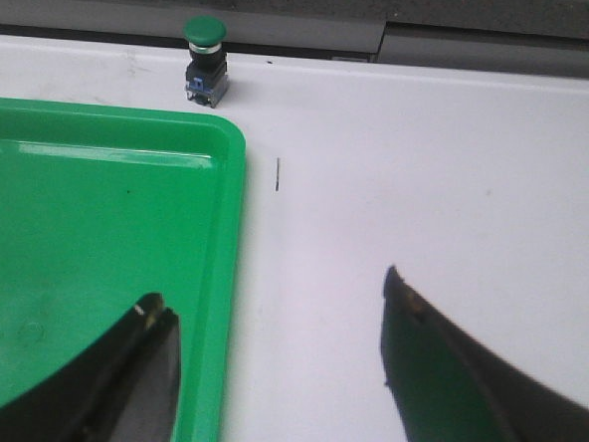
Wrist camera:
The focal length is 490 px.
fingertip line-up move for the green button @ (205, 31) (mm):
left 59 and up 51
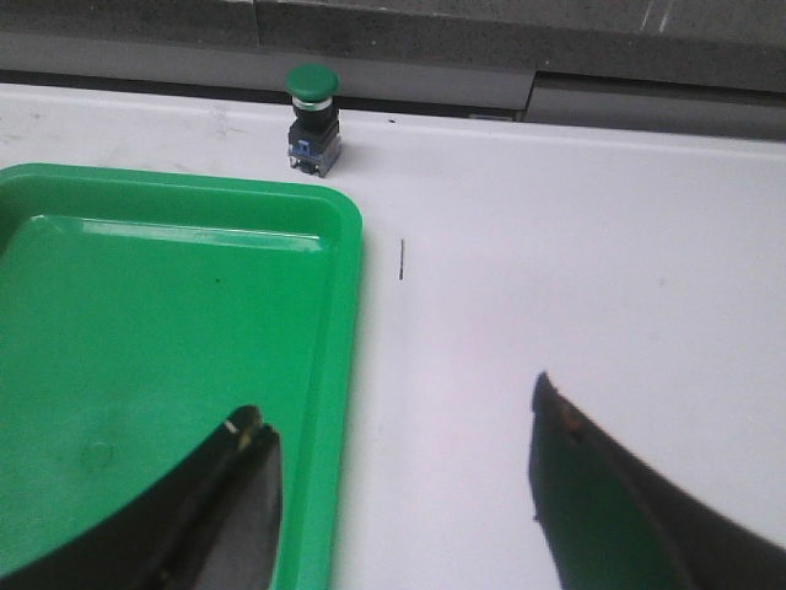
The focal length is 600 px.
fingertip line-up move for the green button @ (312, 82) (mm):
left 59 and up 51
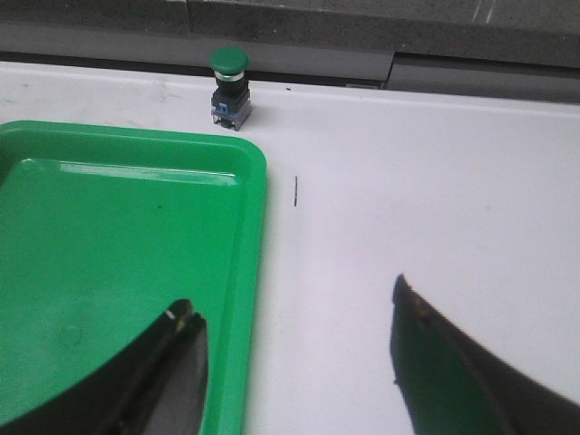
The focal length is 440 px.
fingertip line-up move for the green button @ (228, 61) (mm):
left 61 and up 51
